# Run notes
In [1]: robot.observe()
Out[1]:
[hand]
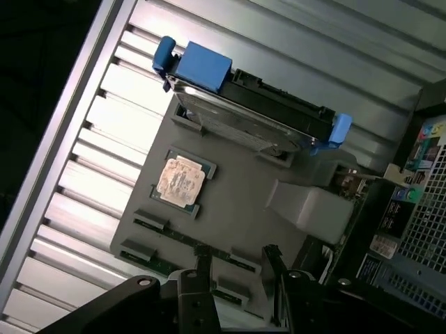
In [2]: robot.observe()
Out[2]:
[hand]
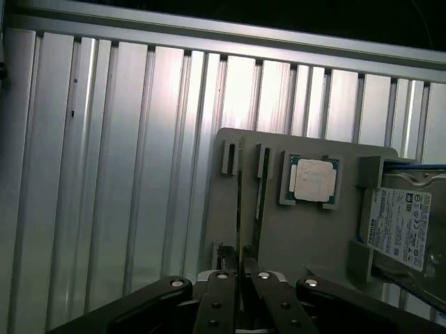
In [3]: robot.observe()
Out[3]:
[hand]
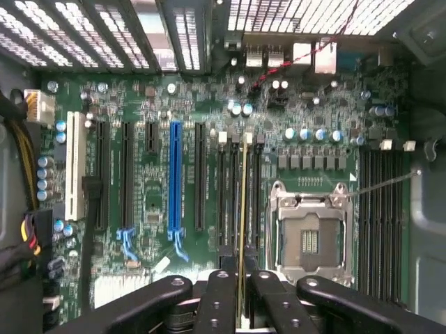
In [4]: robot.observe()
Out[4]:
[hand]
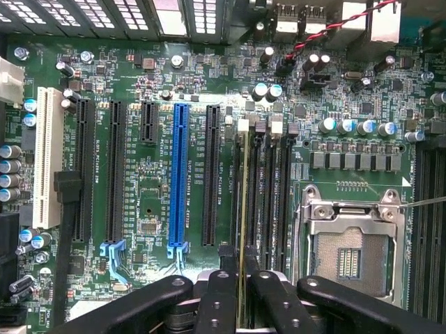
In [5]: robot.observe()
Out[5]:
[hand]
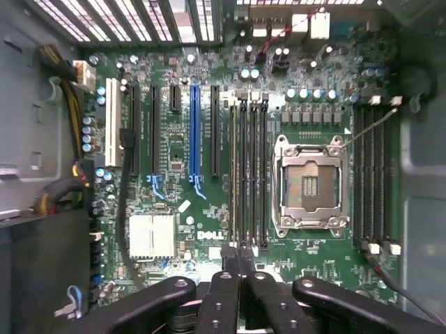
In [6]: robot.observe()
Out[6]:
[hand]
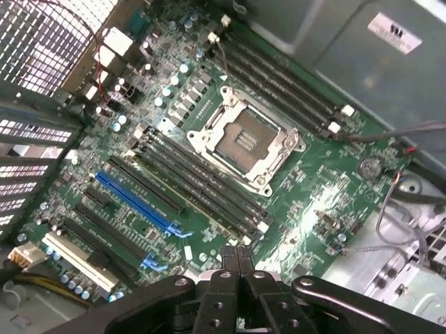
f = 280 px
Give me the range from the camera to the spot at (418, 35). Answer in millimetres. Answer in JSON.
{"result_mm": 153}
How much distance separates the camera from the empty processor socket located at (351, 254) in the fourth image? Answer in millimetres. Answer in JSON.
{"result_mm": 184}
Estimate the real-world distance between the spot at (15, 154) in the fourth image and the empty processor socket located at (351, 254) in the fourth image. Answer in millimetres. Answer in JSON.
{"result_mm": 230}
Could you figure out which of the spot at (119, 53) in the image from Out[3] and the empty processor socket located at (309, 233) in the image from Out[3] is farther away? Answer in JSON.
{"result": "empty processor socket located at (309, 233) in the image from Out[3]"}
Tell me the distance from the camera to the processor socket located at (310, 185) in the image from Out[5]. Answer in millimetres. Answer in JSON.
{"result_mm": 276}
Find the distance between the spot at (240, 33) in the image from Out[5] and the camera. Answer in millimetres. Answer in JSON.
{"result_mm": 276}
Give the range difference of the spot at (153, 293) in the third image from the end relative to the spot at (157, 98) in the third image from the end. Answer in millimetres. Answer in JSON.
{"result_mm": -89}
